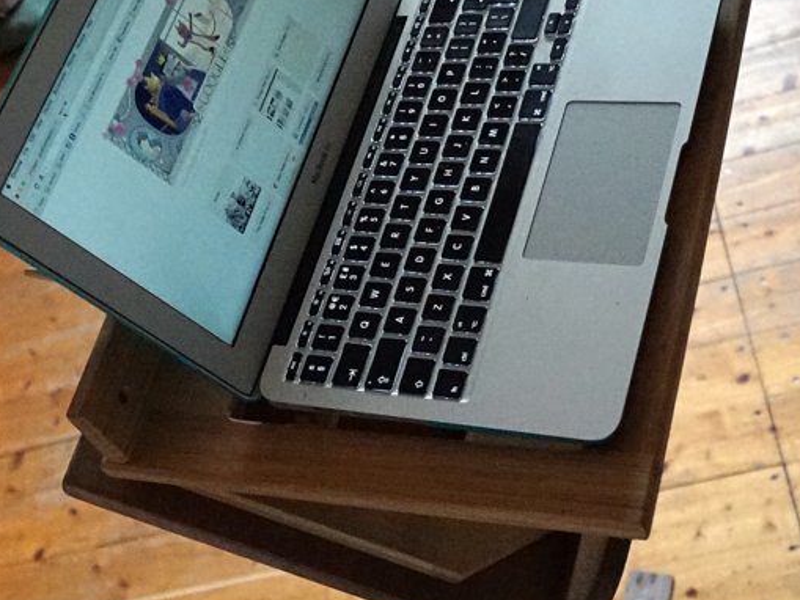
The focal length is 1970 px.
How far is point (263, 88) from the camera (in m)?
1.217
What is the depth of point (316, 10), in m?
1.253
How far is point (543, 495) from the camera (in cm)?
105.2
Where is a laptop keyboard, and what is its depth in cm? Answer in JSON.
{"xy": [437, 195], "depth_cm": 121.8}
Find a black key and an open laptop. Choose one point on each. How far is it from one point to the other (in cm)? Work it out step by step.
Black key: at (508, 192), depth ≈ 119.9 cm
Open laptop: at (344, 151), depth ≈ 126.3 cm
Gap across the image ≈ 10.5 cm
Depth gap = 126.3 − 119.9 = 6.4 cm
Distance = √(gap across the image² + depth gap²) = √(10.5² + 6.4²) = 12.3 cm
